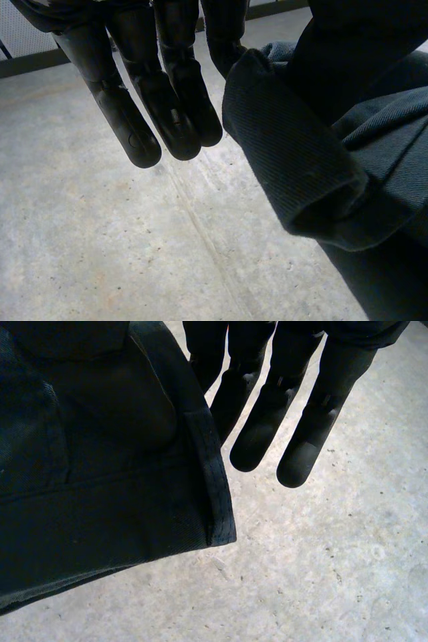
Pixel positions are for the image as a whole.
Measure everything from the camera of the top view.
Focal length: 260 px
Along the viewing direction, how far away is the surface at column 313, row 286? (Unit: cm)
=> 73.9 cm.
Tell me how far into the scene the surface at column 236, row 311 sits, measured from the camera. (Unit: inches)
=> 27.3 in.
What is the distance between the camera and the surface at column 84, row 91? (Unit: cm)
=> 109.3 cm.
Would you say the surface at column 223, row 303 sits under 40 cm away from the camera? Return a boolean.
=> False
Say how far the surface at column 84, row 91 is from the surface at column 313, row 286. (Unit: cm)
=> 110.7 cm.
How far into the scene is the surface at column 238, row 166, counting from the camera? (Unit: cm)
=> 94.9 cm.
